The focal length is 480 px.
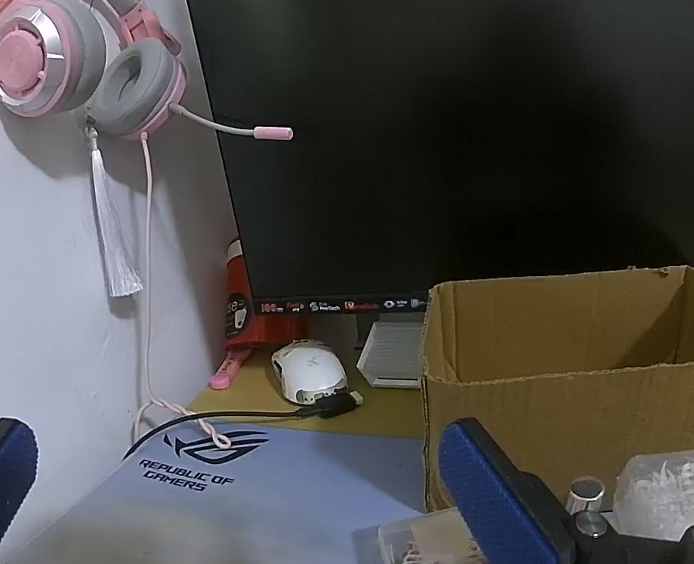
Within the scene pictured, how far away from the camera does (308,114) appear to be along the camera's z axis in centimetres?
35.9

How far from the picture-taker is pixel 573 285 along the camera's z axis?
35.8 centimetres

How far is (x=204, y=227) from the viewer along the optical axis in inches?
22.65

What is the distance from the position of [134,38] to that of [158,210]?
0.635 ft

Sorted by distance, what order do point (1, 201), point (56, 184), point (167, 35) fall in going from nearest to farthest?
point (1, 201), point (56, 184), point (167, 35)

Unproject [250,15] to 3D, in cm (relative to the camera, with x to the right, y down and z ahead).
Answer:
(-6.7, -21.3, 33.4)

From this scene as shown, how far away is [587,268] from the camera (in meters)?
0.36

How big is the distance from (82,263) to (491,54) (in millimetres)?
381

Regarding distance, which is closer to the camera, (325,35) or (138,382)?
(325,35)

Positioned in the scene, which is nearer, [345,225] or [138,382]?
[345,225]

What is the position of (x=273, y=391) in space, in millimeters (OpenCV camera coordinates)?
(-74, 113, 479)

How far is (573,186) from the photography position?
337 mm

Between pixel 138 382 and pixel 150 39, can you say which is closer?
pixel 150 39

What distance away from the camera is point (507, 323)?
38.1 centimetres

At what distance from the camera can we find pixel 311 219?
39.3 centimetres

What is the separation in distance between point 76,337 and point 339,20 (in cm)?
34.1

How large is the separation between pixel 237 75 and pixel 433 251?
211 mm

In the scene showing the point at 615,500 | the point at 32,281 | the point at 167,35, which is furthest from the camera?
the point at 167,35

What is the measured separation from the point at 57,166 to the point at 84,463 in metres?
0.27

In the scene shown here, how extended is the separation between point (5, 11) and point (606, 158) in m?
0.47

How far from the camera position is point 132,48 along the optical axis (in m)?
0.38

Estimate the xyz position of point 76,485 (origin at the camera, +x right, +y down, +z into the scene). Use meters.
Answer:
(-0.226, 0.181, 0.339)

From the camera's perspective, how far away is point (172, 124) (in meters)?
0.52
